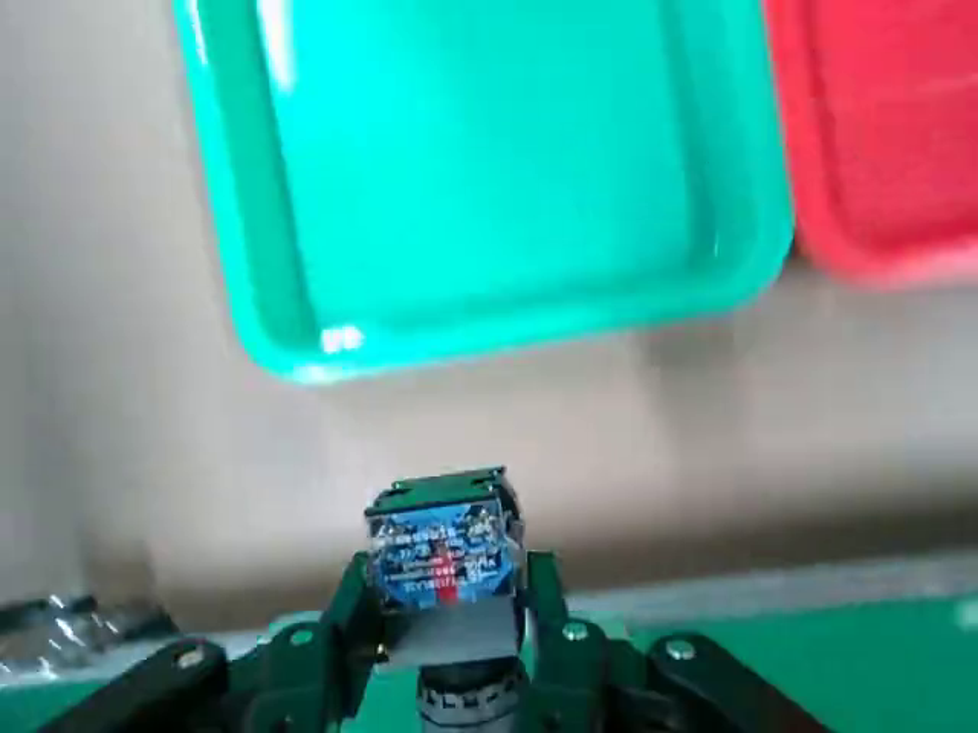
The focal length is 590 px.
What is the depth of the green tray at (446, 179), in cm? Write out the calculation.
Real size ≈ 26.6 cm
Opposite edges: (211, 196), (774, 112)
Size in the image = sqrt((774 - 211)^2 + (196 - 112)^2) = 569 px
Distance = focal length * real size / size in the image = 590 * 26.6 / 569 = 27.6 cm
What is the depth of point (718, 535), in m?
0.292
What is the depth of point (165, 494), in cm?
34.0
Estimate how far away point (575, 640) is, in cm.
10.5
